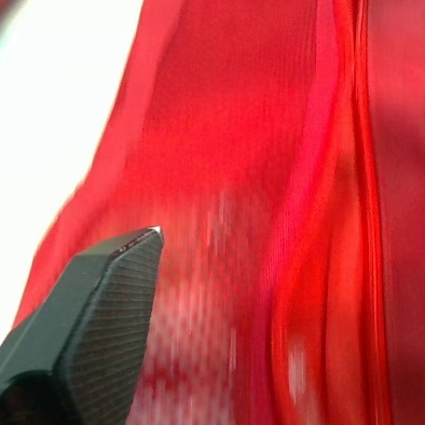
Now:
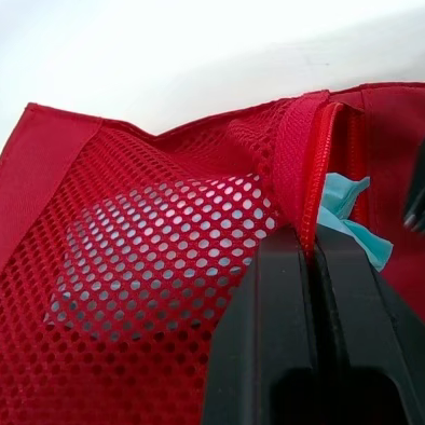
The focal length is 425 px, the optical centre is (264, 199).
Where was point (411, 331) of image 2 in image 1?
on the gripper
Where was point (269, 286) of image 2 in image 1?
on the gripper
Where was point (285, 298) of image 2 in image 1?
on the gripper
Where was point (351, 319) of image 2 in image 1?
on the gripper
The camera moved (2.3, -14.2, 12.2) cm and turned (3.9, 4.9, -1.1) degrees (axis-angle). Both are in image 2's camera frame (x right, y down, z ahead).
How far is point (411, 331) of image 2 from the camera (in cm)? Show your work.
In image 1: it moves with the camera, so can't triangulate
Depth by eye: about 6.2 cm
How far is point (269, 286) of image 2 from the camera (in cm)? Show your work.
In image 1: it moves with the camera, so can't triangulate
Depth by eye: about 6.7 cm
